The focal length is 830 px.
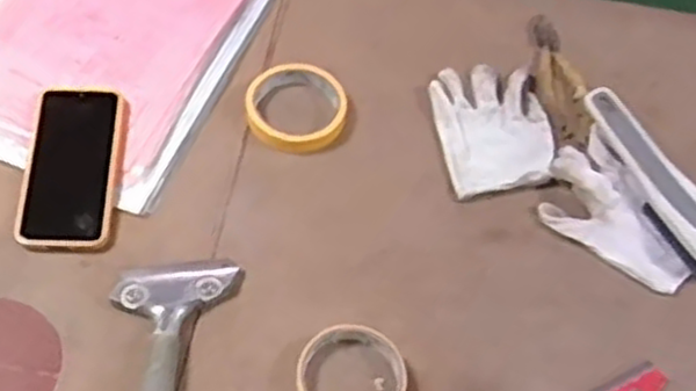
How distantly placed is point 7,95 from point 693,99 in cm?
67.0

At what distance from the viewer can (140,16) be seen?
2.733 feet

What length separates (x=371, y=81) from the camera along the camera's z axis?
822 millimetres

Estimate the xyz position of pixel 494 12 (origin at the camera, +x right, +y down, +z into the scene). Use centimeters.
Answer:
(15.1, -18.8, 86.6)

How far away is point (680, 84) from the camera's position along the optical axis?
84.9 centimetres

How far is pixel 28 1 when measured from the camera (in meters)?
0.842

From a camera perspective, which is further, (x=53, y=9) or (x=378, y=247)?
(x=53, y=9)

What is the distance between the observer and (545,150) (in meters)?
0.790

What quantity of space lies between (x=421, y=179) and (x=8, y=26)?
1.439 feet

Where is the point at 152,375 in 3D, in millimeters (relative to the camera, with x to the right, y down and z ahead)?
(-151, 139, 630)

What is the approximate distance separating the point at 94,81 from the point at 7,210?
152mm

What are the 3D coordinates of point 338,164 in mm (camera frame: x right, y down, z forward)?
(-9, -29, 771)

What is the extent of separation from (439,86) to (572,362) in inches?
11.53

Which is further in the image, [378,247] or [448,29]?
[448,29]

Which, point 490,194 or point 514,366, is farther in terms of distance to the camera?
point 490,194

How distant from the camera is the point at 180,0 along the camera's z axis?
0.857 m

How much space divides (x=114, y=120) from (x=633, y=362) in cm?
50.7

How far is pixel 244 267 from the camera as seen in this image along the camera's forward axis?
2.344ft

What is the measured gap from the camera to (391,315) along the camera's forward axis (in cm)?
70.5

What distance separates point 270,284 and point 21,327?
208 mm

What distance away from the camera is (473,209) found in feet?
2.497

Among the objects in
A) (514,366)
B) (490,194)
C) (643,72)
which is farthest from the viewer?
(643,72)

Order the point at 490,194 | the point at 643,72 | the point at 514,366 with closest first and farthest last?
the point at 514,366
the point at 490,194
the point at 643,72
